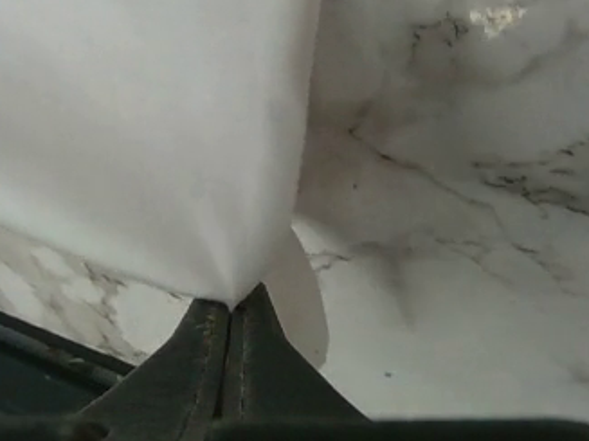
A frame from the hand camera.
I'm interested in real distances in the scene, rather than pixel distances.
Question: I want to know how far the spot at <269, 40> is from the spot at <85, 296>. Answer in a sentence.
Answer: From the spot at <269, 40> to the spot at <85, 296> it is 6.8 inches.

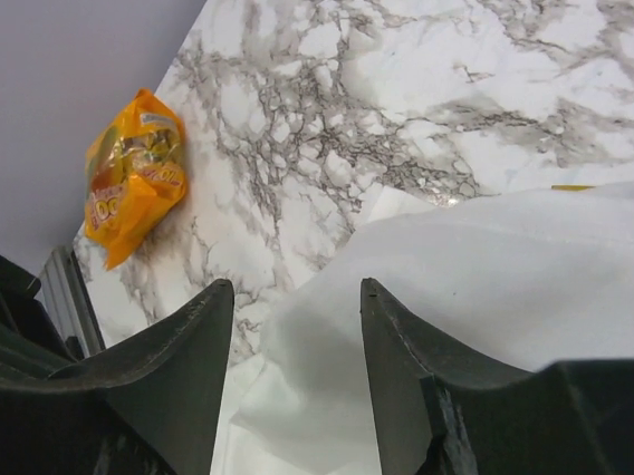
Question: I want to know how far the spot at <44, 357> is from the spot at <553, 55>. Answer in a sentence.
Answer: From the spot at <44, 357> to the spot at <553, 55> it is 13.0 inches.

